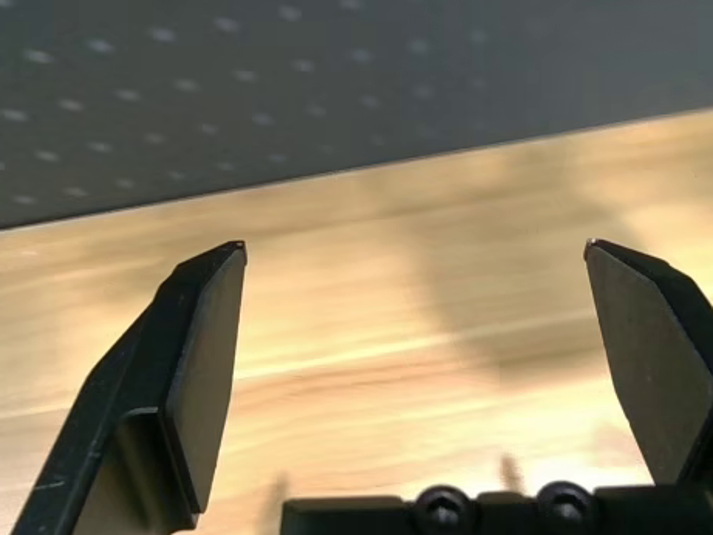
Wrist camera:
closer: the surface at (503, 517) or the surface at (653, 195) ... The surface at (503, 517).
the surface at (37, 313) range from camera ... 26.5 cm.
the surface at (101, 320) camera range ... 25.7 cm.
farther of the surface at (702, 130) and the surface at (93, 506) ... The surface at (702, 130).
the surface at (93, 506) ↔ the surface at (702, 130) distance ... 26.9 cm.
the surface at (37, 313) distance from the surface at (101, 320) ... 3.1 cm.
